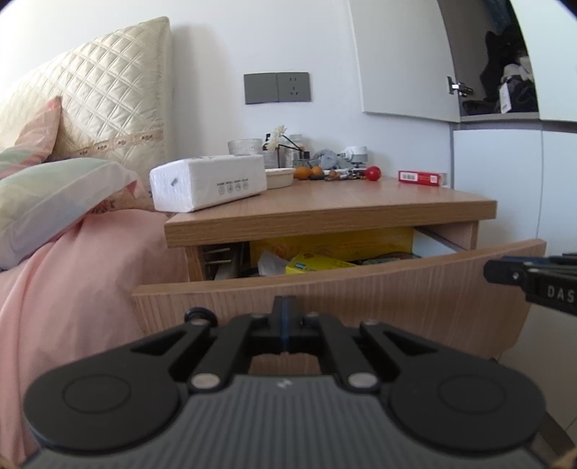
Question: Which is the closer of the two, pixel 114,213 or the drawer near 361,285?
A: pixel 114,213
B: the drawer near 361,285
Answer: B

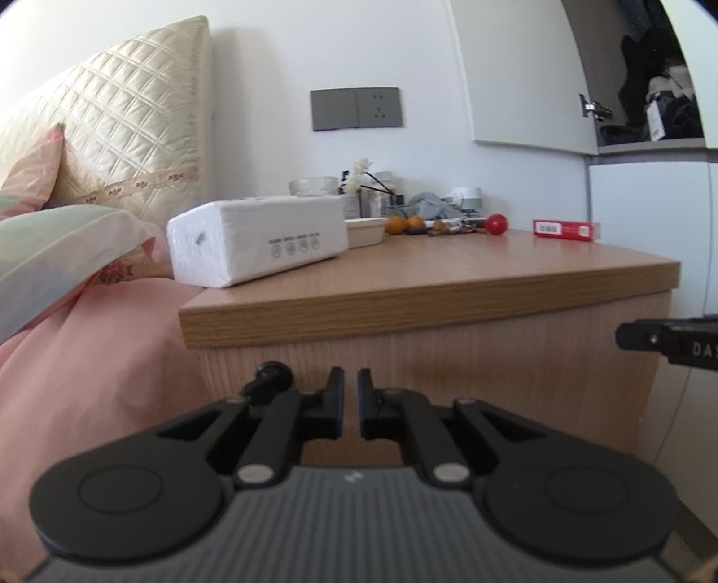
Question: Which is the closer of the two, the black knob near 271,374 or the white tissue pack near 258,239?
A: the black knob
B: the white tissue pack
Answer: A

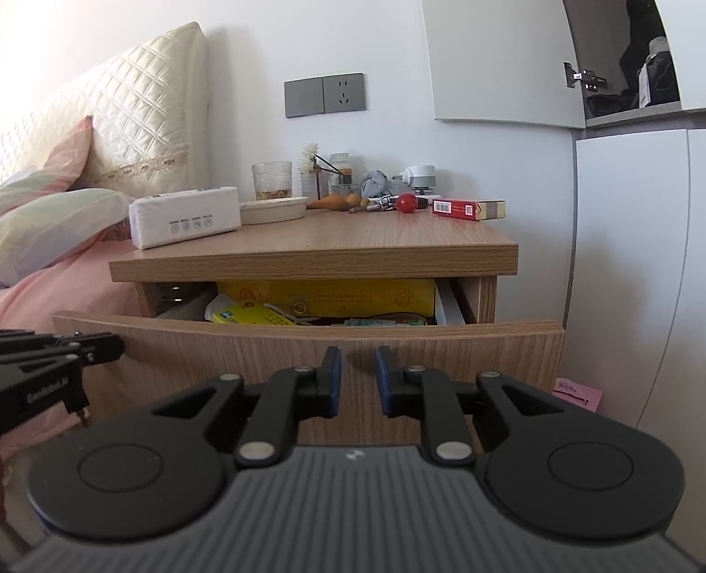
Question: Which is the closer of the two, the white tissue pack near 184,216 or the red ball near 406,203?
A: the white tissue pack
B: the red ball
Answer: A

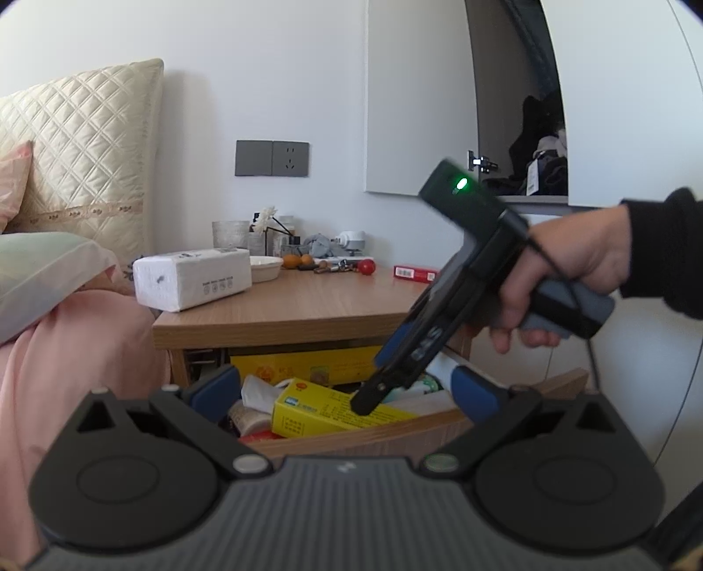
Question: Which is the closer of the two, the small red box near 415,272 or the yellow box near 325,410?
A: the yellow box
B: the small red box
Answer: A

